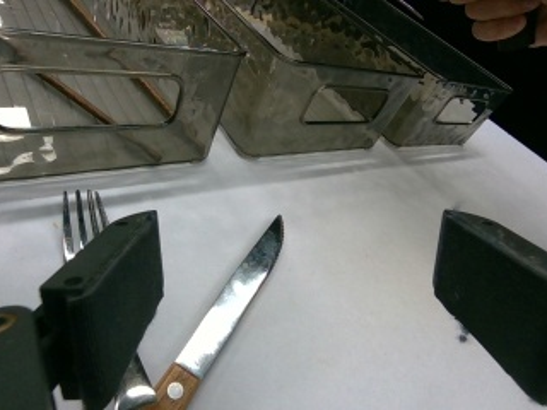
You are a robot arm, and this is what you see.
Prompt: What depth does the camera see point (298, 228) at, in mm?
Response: 232 millimeters

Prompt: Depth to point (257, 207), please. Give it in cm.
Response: 23.2 centimeters

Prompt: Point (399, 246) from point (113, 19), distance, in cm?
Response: 31.2 centimeters

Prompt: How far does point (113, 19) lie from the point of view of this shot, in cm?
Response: 33.2 centimeters

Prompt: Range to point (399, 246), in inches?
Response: 10.2 inches

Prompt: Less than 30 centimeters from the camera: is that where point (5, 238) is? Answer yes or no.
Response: yes

